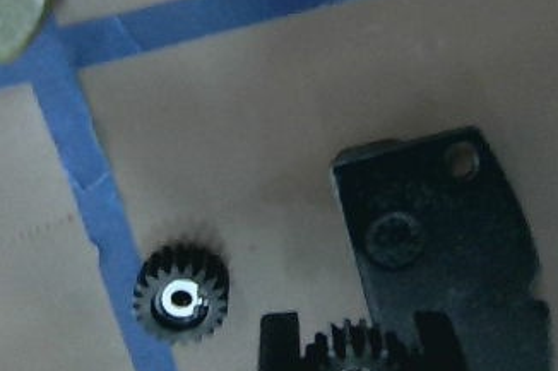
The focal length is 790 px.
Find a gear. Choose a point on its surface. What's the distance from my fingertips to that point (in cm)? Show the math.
Where the fingertips would meet: pixel (353, 362), depth ≈ 16.0 cm
Gear: pixel (182, 284), depth ≈ 18.1 cm
Forward = object depth - fingertip depth = 18.1 - 16.0 = 2.1 cm
Right of the fingertips ≈ -3.7 cm
Down from the fingertips ≈ -1.0 cm
Total distance = √(forward² + right² + down²) = √(2.1² + (-3.7)² + (-1.0)²) = 4.4 cm
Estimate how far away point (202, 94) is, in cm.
17.8
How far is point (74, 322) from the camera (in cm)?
19.1
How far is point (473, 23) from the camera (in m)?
0.177
